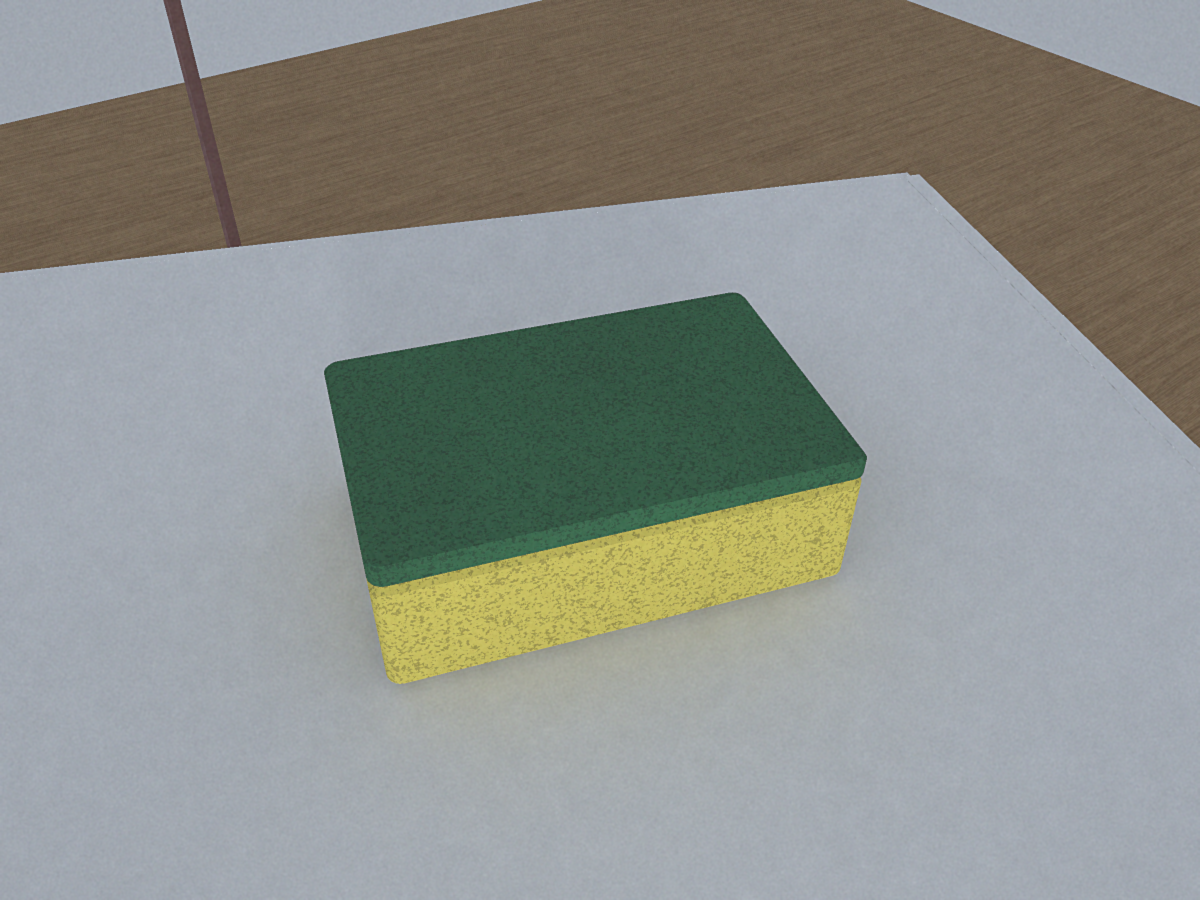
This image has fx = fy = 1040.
- Would you say the sponge at 585,479 lies more than 4.8 inches from where the camera is?
- Yes.
- How far away from the viewer does point 839,268 sit, in inches?
- 14.5 inches.
- Between point 1167,519 and point 1168,235, which is nearer the lens?
- Point 1167,519.
- Which of these two is further from the camera: point 710,63, point 571,358?
- Point 710,63.
- what depth is point 395,683 at
I need it in inches.
- 9.2 inches.
- What depth would a depth sensor at the camera report for point 483,205, in inches?
- 143.7 inches.
